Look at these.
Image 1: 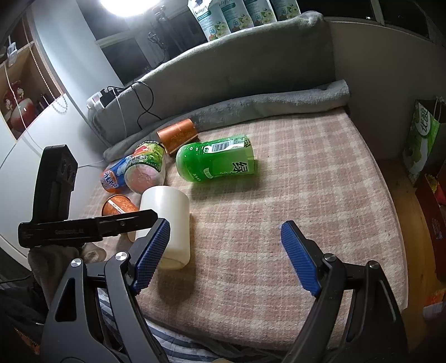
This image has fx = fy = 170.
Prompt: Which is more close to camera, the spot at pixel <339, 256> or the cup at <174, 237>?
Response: the spot at pixel <339, 256>

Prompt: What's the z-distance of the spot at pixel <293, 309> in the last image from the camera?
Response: 12.2 cm

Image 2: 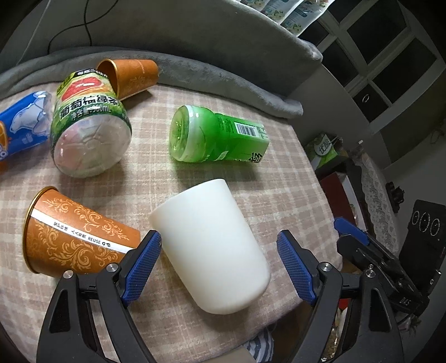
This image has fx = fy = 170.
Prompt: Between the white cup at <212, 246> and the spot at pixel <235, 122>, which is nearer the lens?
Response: the white cup at <212, 246>

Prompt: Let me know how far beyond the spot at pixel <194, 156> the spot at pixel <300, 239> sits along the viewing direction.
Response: 6.2 cm

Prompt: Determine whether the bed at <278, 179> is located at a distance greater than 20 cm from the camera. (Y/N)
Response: Y

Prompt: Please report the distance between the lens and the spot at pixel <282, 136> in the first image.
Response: 29.7 cm

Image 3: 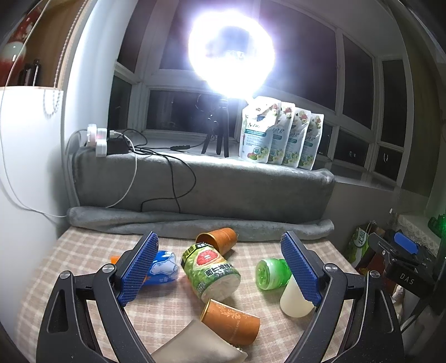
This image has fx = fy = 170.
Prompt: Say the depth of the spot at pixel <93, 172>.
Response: 37.8 cm

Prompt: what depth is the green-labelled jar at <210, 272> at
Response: 24.3 cm

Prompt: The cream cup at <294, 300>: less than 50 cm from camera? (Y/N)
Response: Y

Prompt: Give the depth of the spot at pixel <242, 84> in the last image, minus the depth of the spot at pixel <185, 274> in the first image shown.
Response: 25.6 cm

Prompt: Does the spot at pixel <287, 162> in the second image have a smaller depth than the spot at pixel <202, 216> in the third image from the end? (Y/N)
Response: N

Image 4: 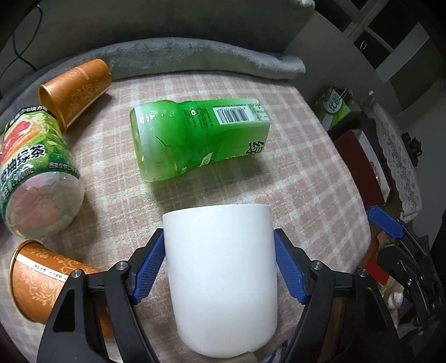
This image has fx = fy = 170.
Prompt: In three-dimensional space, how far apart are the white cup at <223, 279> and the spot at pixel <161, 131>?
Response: 9.4 cm

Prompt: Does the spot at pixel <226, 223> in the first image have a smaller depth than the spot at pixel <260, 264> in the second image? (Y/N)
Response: N

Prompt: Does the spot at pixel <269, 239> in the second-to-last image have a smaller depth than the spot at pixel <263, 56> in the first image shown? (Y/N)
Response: N

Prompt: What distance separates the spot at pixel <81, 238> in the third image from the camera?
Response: 32.6 cm

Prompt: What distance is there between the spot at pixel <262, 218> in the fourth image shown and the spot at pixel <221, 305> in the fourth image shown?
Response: 5.3 cm

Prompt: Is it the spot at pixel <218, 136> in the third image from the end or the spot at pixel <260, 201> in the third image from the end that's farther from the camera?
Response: the spot at pixel <260, 201> in the third image from the end

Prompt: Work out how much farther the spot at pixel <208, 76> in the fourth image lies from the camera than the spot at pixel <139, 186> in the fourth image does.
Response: 8.2 cm

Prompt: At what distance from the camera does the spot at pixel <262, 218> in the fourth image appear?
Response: 9.3 cm

